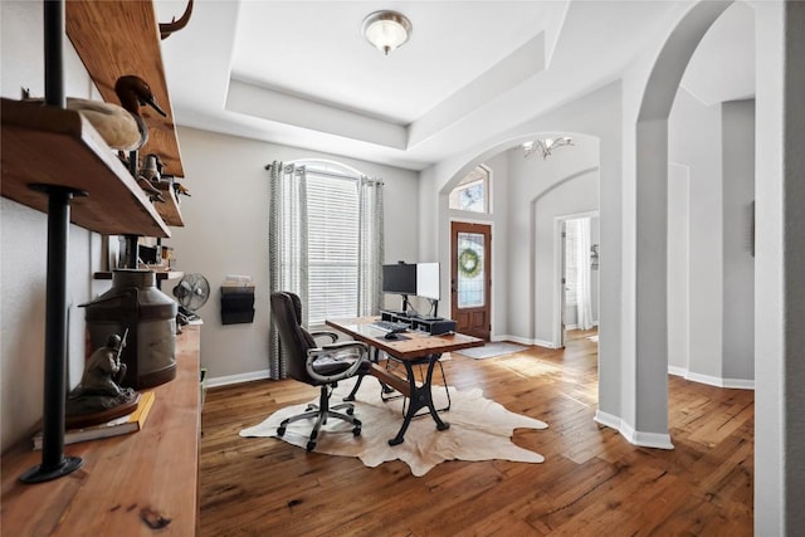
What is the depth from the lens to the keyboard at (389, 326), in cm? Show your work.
Edge pixels: (372, 324), (407, 330)
True size across the view ≈ 33.0 cm
Size in the image = √((407 - 372)² + (330 - 324)²) = 36 px
Focal length ≈ 330 px
Distance = focal length × true size / size in the image = 330 × 33.0 / 36 = 302.5 cm
